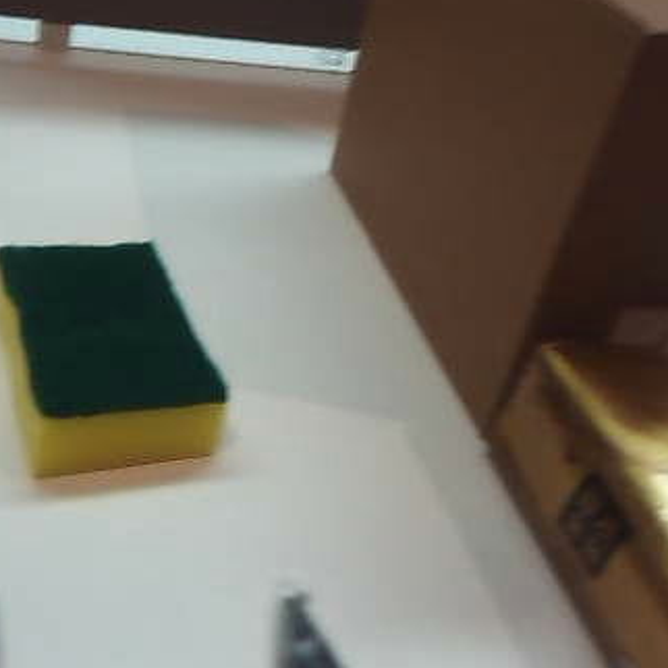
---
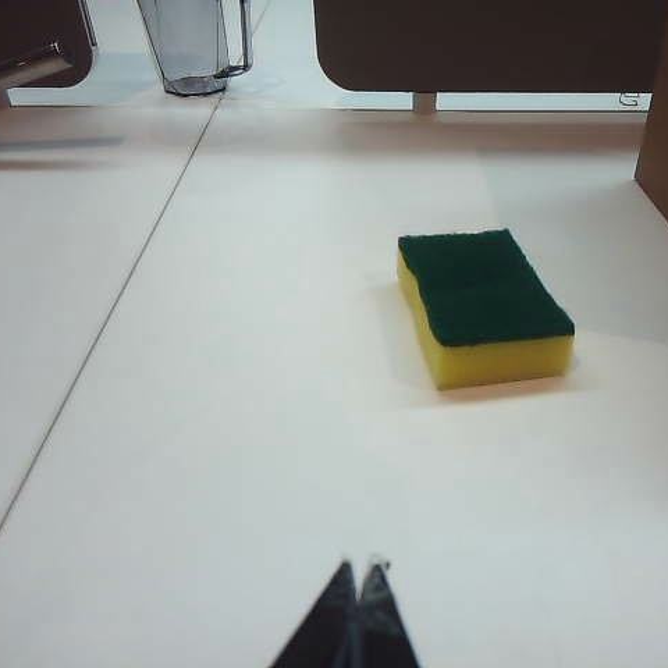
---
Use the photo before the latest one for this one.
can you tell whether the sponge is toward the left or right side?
Left.
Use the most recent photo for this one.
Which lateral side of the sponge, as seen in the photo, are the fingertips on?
Left.
